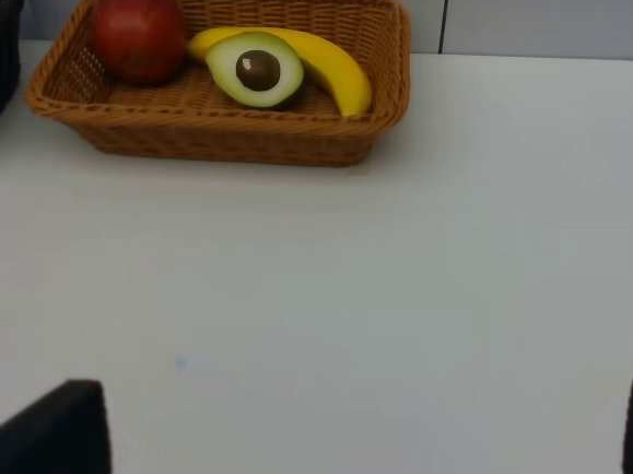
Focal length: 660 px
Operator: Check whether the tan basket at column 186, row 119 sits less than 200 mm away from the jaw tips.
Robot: no
